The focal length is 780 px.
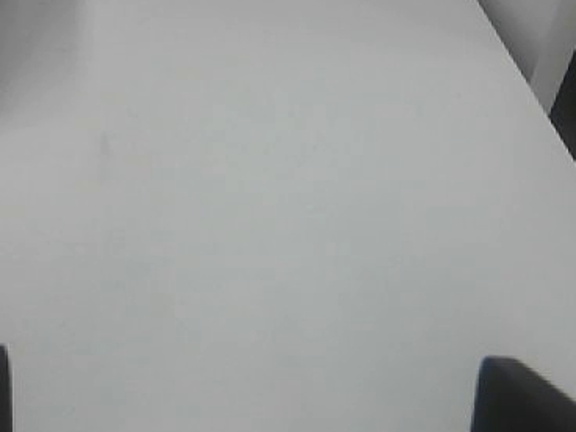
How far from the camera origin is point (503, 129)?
544 millimetres

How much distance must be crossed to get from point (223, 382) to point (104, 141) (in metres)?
0.200

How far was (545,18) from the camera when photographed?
0.586 meters

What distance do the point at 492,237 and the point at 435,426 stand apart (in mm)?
134

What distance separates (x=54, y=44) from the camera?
0.587 m

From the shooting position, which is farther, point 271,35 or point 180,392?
point 271,35

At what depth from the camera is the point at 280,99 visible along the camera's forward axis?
1.821ft

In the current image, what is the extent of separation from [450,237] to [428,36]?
20.5 centimetres

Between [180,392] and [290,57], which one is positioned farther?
[290,57]

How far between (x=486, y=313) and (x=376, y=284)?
0.201 feet

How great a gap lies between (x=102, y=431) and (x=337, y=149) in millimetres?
240

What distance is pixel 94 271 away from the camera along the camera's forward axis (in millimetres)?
446

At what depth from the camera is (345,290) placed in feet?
1.461

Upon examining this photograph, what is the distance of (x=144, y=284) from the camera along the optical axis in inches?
17.36

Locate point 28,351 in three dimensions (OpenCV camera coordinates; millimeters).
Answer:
(-137, 71, 410)

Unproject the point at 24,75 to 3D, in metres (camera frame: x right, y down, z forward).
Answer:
(-0.192, -0.102, 0.560)

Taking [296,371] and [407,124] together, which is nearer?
[296,371]

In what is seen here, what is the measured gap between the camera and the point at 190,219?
1.559ft

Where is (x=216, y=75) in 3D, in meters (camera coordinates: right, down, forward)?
(-0.052, -0.103, 0.571)

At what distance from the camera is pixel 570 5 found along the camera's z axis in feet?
1.869

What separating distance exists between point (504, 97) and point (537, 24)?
73 millimetres
